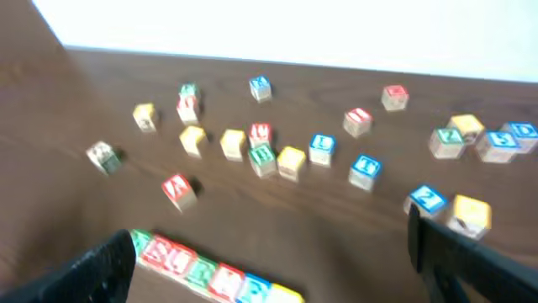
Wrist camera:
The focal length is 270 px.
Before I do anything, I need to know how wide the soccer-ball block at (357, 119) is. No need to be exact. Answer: 0.04 meters
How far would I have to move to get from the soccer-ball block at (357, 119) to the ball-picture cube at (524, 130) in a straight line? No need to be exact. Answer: 0.21 meters
